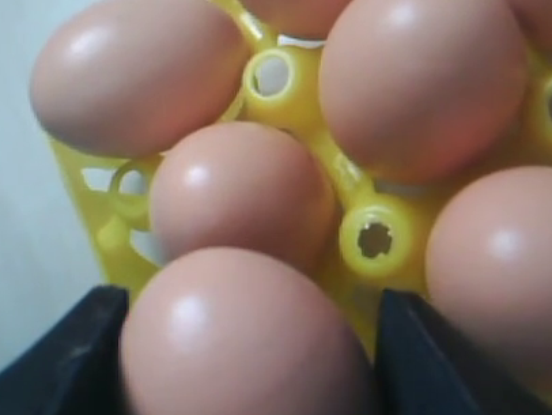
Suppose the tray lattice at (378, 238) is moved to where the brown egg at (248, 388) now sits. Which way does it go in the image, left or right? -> left
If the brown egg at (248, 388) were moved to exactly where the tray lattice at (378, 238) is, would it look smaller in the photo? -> yes
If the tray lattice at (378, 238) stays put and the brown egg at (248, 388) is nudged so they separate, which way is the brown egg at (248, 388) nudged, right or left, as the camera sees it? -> left
